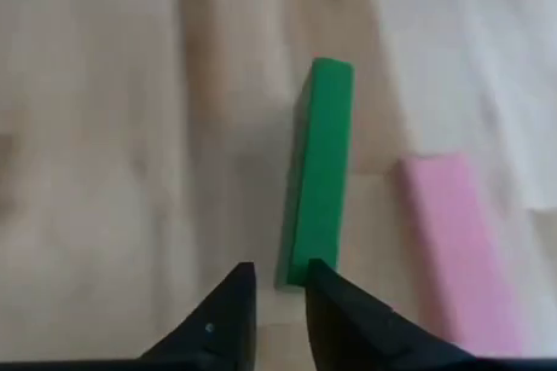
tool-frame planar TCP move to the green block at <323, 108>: 1 cm to the right / 4 cm up
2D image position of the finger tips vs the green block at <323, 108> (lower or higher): lower
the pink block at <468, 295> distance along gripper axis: 2 cm
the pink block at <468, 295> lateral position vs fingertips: 6 cm to the right
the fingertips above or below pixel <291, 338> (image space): above
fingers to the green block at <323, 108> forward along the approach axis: 3 cm
